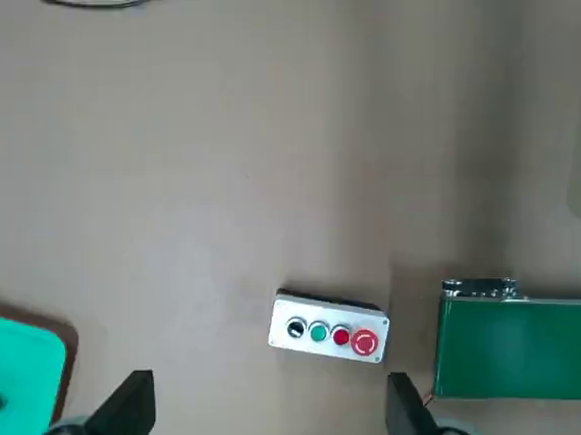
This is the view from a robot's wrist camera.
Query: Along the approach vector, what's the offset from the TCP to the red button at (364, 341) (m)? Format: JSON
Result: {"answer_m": 0.393}
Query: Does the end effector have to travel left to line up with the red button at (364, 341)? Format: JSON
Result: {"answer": false}
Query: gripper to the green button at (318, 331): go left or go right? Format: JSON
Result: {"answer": "right"}
